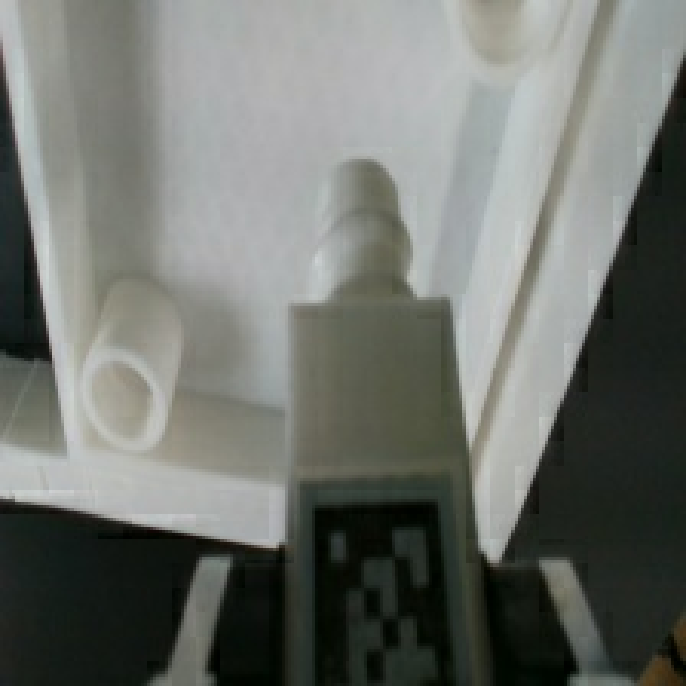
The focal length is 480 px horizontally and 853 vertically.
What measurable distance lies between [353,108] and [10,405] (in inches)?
6.34

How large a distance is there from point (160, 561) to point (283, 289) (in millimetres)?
135

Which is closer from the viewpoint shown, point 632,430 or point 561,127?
point 561,127

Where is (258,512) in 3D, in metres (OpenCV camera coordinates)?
(-0.039, 0.044, 0.214)

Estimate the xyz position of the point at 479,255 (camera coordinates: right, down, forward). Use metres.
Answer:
(0.052, -0.018, 0.193)

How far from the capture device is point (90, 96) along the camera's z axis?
16.5 centimetres

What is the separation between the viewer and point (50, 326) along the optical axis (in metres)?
0.174

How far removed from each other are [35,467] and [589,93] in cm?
22.3

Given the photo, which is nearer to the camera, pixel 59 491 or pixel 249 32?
pixel 249 32

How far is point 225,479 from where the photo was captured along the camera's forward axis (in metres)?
0.206

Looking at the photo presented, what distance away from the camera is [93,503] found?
211 mm

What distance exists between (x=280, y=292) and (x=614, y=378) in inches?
6.00

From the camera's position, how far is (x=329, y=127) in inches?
6.78

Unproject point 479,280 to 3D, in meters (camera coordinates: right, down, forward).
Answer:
(0.052, -0.013, 0.193)

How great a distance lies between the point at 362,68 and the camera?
0.542 feet

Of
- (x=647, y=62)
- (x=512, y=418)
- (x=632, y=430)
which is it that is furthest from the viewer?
(x=632, y=430)

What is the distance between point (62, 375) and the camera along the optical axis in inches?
7.15

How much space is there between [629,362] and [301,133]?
15.7 centimetres

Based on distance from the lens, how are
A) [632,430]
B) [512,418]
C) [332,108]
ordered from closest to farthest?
[332,108] < [512,418] < [632,430]

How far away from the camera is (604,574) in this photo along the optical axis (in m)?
0.279

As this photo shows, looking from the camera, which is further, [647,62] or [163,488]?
[163,488]

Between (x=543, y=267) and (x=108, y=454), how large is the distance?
0.174m

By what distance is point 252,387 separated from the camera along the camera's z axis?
21.7cm
